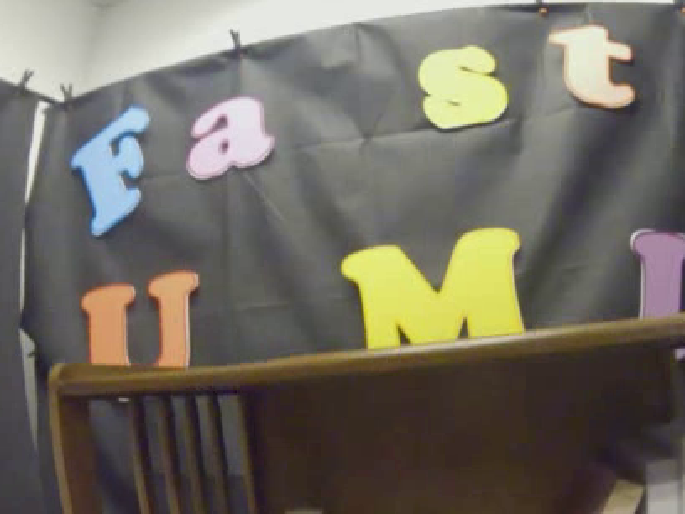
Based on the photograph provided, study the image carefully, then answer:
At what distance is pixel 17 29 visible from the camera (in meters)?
1.666

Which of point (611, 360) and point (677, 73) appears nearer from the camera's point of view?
point (611, 360)

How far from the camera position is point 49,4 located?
185.3 centimetres

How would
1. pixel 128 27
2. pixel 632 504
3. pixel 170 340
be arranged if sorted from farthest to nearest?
pixel 128 27 → pixel 170 340 → pixel 632 504

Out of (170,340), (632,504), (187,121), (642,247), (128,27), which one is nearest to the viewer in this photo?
(632,504)

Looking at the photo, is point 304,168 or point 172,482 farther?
point 304,168

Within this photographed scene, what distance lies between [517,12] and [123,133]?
112.7 cm

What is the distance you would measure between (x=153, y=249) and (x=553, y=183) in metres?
0.921

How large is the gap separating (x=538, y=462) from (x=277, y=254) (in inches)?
30.00

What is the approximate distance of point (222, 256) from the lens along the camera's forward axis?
1.200 m

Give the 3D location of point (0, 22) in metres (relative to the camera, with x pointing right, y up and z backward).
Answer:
(-1.347, 1.111, -1.586)

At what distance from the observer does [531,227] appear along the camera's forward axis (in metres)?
1.048

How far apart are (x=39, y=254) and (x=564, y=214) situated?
4.289 ft

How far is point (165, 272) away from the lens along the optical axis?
1.227 meters

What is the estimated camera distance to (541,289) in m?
1.021

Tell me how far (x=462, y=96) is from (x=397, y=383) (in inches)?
33.36

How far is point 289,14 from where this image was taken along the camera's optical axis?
1.634 m

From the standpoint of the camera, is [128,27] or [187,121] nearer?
[187,121]

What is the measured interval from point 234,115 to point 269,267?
487 mm

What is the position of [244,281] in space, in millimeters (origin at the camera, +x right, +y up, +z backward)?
(-214, -57, -1168)

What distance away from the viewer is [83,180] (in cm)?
140.5

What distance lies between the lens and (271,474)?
0.669 m

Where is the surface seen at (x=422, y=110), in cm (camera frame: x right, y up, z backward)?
(17.7, 39.6, -121.0)
